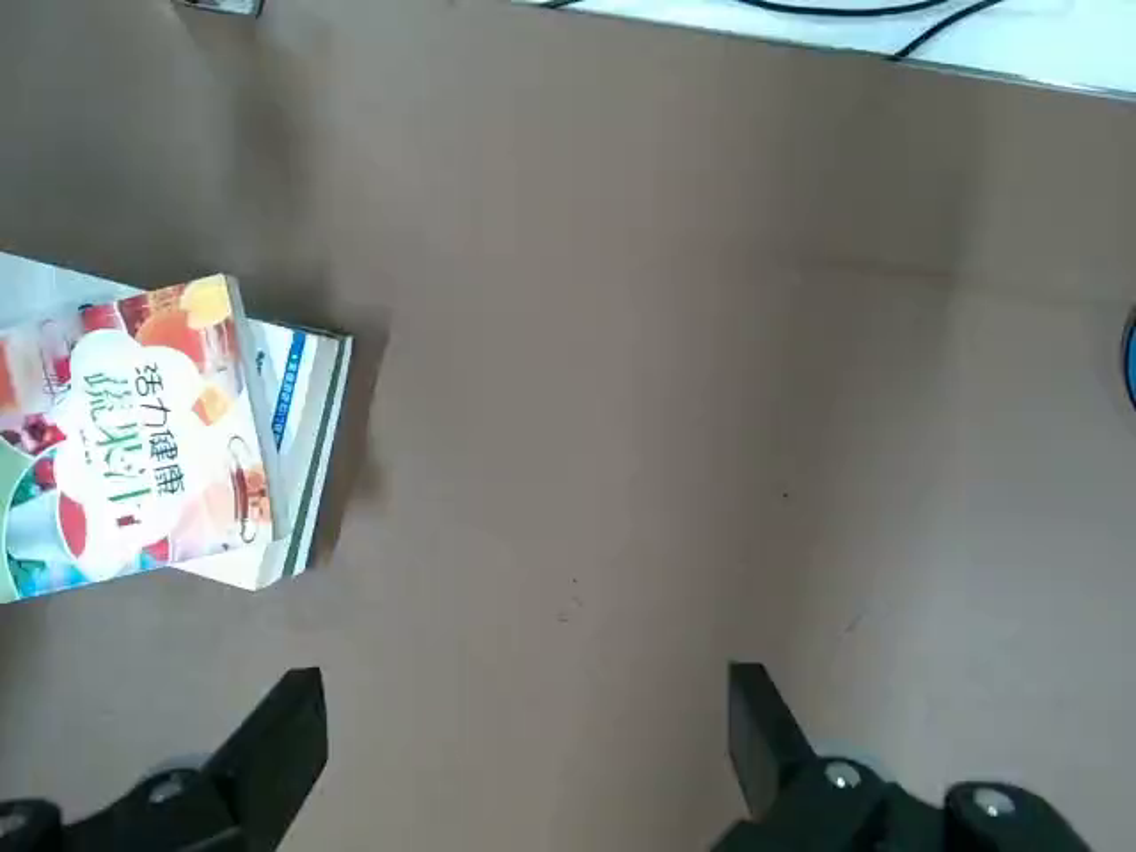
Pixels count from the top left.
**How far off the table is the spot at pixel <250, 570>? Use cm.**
5.0cm

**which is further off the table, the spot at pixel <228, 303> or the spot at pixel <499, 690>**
the spot at pixel <228, 303>

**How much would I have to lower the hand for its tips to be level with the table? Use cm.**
31.8cm

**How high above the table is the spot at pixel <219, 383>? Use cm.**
5.6cm

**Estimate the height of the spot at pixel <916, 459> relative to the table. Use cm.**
0.0cm

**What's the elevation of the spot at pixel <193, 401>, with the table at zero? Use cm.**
5.6cm

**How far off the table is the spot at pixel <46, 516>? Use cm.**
5.8cm

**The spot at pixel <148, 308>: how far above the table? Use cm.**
5.7cm

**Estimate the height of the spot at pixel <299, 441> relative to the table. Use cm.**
4.0cm

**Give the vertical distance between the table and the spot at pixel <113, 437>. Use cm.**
5.6cm

